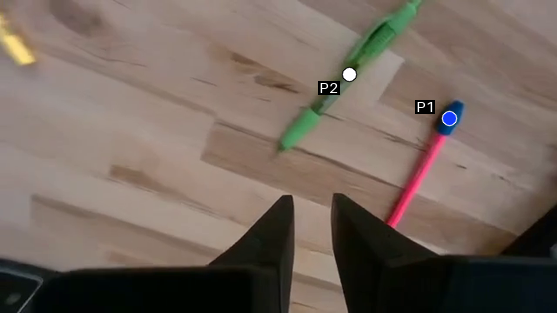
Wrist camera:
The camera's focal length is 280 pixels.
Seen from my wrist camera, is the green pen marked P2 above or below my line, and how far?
Up: 0.041 m.
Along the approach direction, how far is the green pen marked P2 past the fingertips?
Approximately 0.105 m.
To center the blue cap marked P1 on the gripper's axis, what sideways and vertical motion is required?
Right: 0.109 m; up: 0.010 m.
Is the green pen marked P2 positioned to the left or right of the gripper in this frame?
Right.
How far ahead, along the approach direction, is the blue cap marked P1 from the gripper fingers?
Approximately 0.103 m.
